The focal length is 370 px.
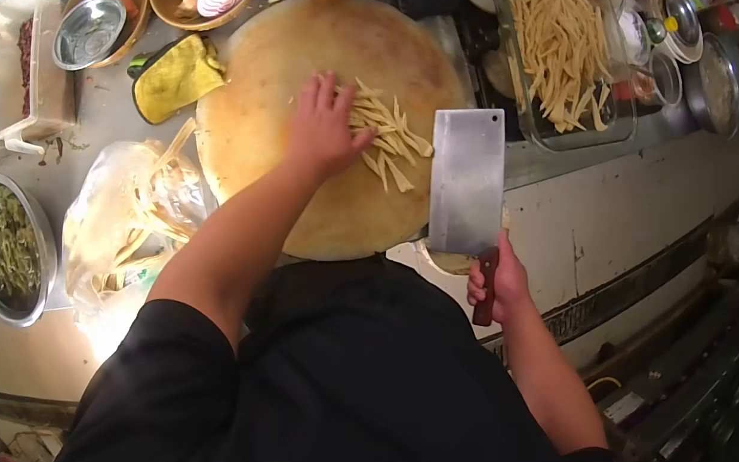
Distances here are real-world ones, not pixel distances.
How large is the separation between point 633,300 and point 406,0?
2.041 meters

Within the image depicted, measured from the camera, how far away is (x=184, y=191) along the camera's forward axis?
510mm

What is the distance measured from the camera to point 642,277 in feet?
5.369

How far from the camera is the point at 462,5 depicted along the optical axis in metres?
0.546

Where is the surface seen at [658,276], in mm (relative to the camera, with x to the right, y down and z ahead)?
(1730, 335, 1683)

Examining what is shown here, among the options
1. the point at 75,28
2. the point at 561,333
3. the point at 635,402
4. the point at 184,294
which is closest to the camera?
the point at 184,294

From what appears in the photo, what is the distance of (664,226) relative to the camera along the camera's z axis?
1610mm

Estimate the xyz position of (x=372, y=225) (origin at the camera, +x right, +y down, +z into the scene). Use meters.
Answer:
(0.005, -0.009, 0.571)

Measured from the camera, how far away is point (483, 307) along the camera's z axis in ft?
1.759

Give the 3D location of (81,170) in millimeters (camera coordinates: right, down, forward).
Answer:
(-514, -92, 501)

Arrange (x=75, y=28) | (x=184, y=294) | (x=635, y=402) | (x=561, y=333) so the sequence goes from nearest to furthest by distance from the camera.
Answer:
(x=184, y=294) < (x=75, y=28) < (x=635, y=402) < (x=561, y=333)

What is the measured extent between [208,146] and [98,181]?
0.183 metres

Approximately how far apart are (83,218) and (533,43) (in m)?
0.747

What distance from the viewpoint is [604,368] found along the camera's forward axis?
1553mm

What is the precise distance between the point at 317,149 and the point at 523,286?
1.129ft

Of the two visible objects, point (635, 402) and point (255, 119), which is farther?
point (635, 402)

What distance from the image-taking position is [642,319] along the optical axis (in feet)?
5.615

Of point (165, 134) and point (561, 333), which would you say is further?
point (561, 333)

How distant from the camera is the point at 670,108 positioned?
26.80 inches

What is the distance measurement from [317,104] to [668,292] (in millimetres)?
2423

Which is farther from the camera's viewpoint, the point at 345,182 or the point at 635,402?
the point at 635,402

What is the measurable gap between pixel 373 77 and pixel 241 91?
0.209 m

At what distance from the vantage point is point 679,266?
1749 millimetres
